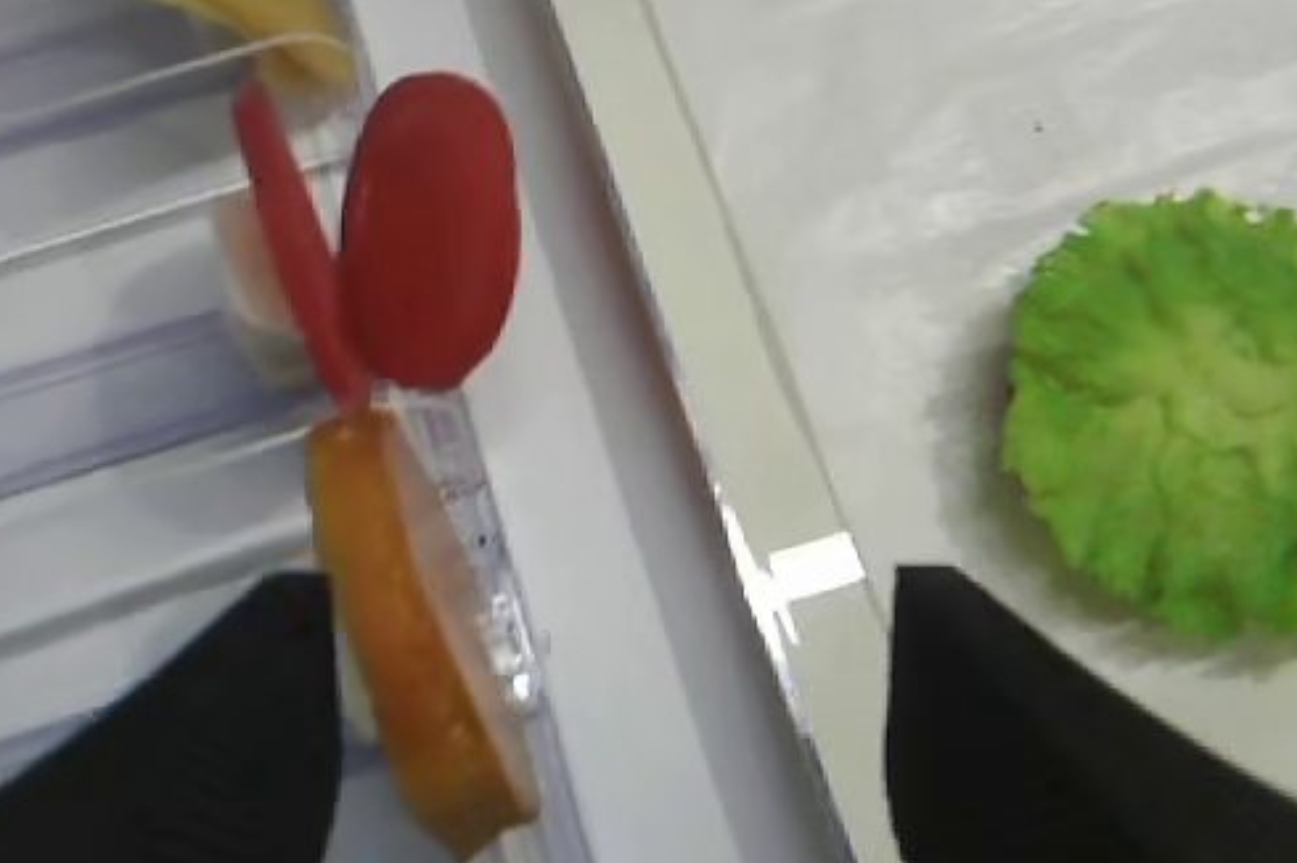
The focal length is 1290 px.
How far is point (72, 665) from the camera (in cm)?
33.8
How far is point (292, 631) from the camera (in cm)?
10.4
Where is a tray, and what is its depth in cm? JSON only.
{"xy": [832, 329], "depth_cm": 36.2}
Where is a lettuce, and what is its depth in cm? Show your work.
Pixel: (1226, 414)
Edges: (1225, 199), (1225, 639)
Apparent size = 639 - 199 = 440 px
Actual size ≈ 11.5 cm
Distance = focal length · actual size / apparent size = 1290 · 11.5 / 440 = 33.7 cm
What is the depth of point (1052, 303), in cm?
33.4
